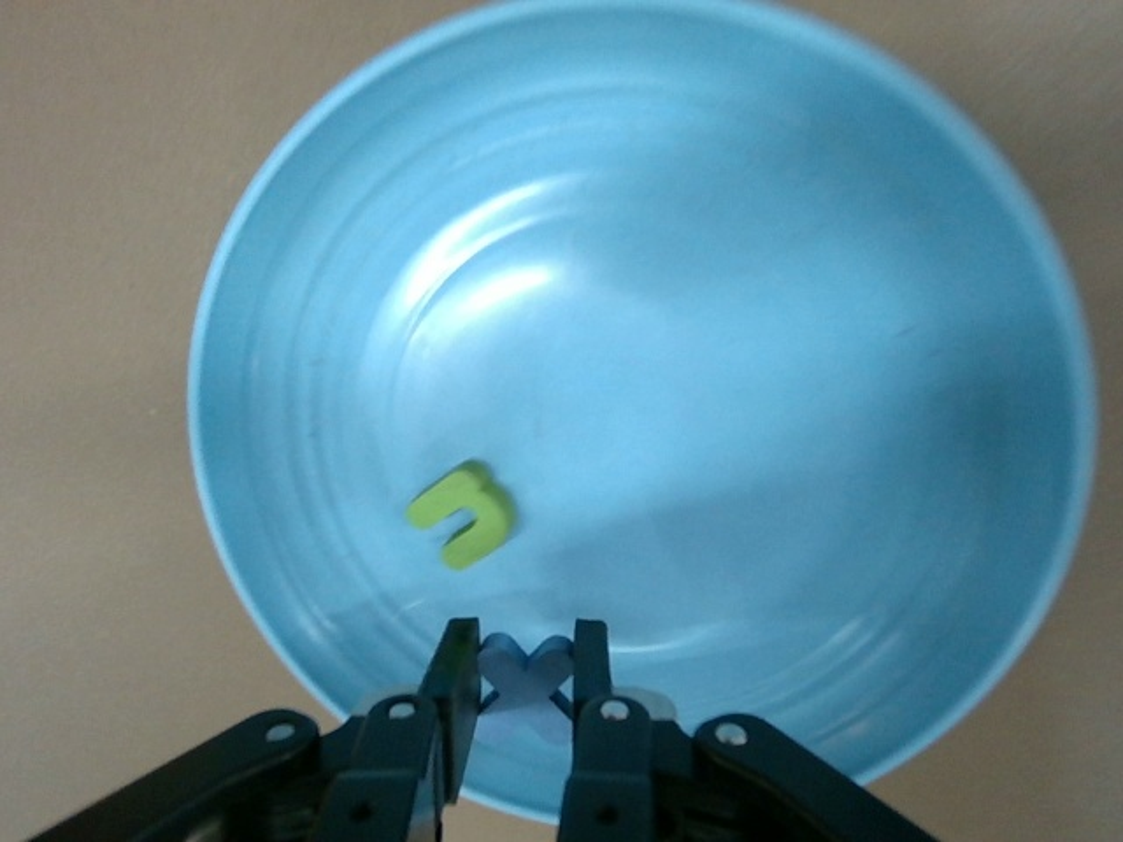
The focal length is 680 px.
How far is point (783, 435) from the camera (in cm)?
16.5
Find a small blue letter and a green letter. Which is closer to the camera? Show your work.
Small blue letter: at (523, 667), depth ≈ 15.1 cm
Green letter: at (495, 516), depth ≈ 17.5 cm
Compare the depths: 15.1 < 17.5
Closer: small blue letter
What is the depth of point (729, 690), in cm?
18.4
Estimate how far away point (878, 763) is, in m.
0.163
